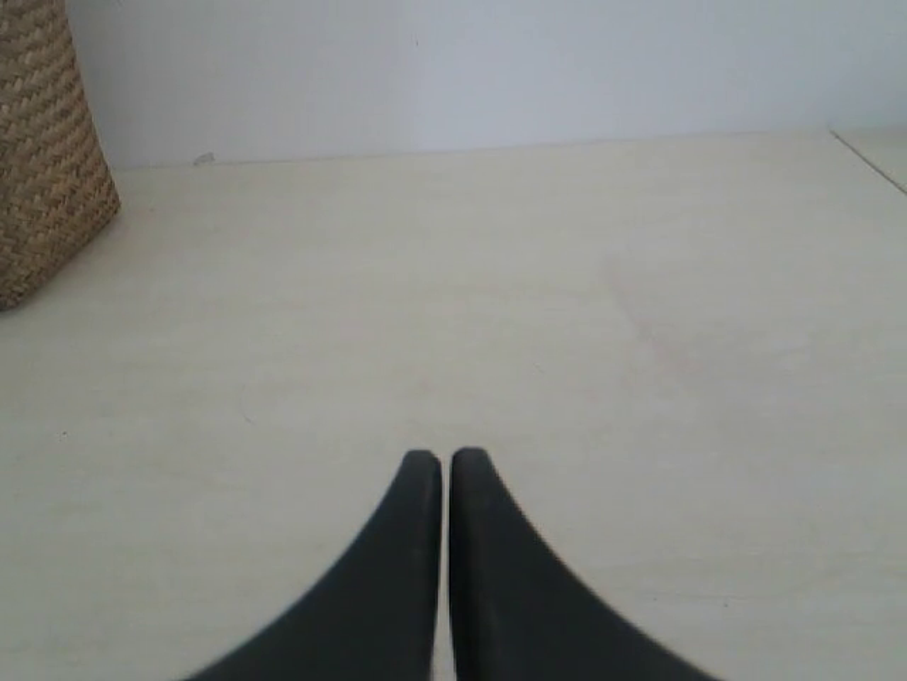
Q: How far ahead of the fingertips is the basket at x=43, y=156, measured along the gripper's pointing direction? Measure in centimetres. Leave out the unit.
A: 36
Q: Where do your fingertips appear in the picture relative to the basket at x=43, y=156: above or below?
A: below
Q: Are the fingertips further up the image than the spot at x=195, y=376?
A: no
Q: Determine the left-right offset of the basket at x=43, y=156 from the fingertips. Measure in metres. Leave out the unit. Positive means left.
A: 0.26
